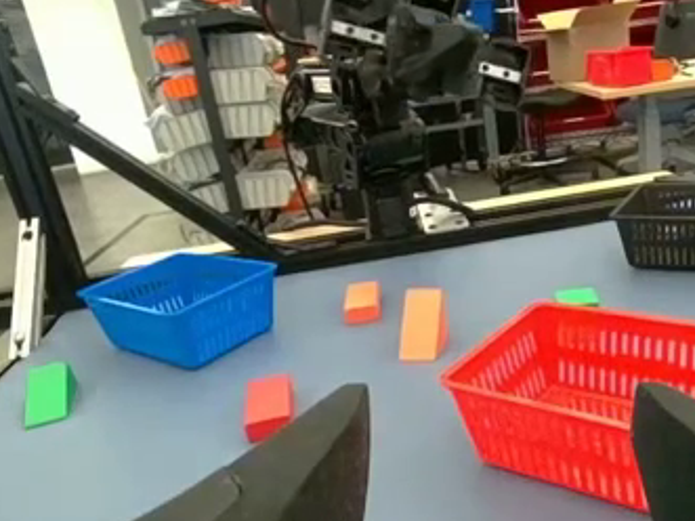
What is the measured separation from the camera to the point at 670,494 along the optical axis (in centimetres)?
8.5

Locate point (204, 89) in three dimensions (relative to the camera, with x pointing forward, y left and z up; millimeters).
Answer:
(2745, 539, 657)

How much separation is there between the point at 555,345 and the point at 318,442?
36.0 cm

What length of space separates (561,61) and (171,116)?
1.557 metres

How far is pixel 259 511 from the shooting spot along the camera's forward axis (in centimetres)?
6.4

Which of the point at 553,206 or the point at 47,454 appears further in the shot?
the point at 553,206

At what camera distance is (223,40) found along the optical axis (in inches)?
110.74

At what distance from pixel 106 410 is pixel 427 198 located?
40.7 cm

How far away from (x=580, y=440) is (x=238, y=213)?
265.1 cm

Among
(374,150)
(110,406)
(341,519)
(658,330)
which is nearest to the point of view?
(341,519)

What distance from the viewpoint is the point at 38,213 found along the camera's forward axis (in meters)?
0.737

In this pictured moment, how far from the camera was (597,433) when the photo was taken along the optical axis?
0.293 meters

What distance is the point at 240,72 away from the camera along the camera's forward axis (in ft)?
9.089

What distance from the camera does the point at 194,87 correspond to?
2.763 metres

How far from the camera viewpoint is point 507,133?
4219mm

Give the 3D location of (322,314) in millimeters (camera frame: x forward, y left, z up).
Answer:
(625, 21, -49)

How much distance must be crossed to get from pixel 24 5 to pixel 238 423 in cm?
499.4

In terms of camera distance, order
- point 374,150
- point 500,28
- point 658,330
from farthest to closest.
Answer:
point 500,28
point 374,150
point 658,330

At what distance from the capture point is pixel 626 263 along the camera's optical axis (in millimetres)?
599

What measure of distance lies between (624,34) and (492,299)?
7.743 feet

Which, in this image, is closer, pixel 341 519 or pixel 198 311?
pixel 341 519

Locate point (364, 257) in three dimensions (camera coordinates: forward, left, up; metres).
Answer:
(0.743, -0.020, 0.003)

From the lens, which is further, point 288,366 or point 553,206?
point 553,206
